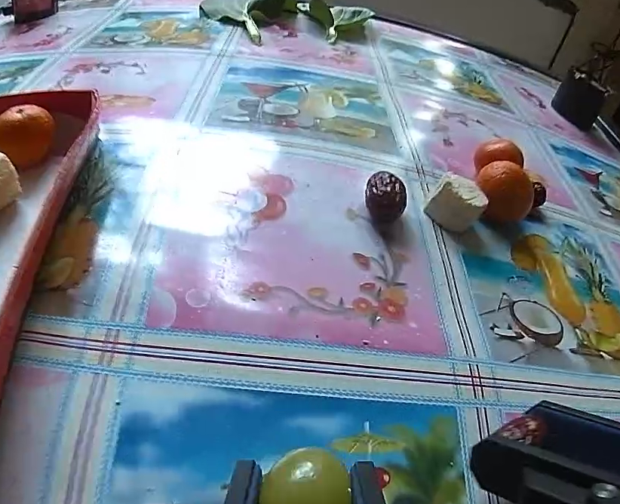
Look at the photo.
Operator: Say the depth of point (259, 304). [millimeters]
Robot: 184 millimeters
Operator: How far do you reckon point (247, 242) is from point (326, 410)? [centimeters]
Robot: 8.6 centimeters
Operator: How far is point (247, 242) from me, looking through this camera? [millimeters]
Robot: 207 millimeters
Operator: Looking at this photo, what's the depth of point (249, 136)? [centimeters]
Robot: 27.4 centimeters
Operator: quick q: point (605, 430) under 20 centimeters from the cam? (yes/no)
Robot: Yes
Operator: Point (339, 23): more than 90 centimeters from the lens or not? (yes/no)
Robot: No
